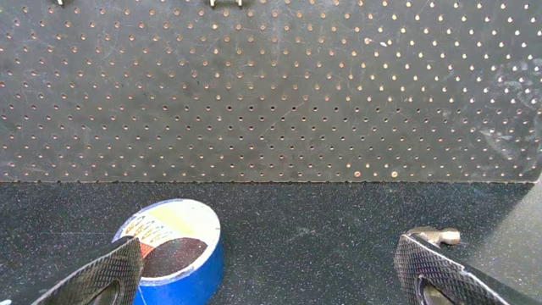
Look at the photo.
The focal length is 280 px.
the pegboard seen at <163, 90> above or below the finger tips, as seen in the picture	Above
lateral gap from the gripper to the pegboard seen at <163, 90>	Left: 12.8 centimeters
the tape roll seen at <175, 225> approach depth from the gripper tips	13.1 centimeters
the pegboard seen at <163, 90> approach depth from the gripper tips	24.2 centimeters
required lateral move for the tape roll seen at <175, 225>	Left
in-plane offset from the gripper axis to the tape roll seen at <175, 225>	Left: 9.4 centimeters, down: 11.5 centimeters
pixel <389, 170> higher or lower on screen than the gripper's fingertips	Higher
